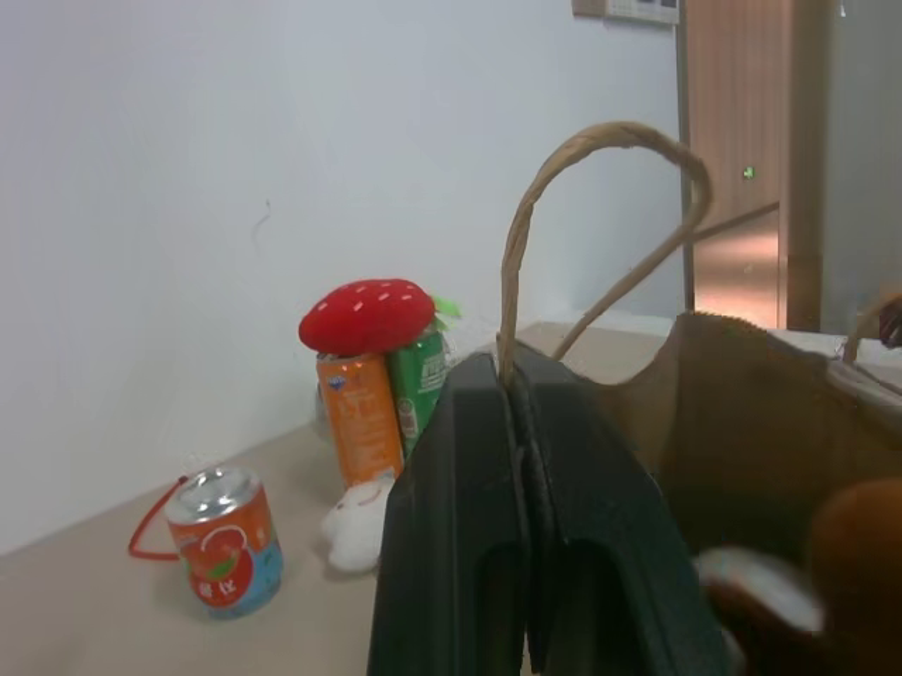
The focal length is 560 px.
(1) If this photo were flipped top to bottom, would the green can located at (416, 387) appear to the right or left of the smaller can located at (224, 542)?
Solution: Right.
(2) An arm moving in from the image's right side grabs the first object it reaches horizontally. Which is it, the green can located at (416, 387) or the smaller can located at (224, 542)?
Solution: The green can.
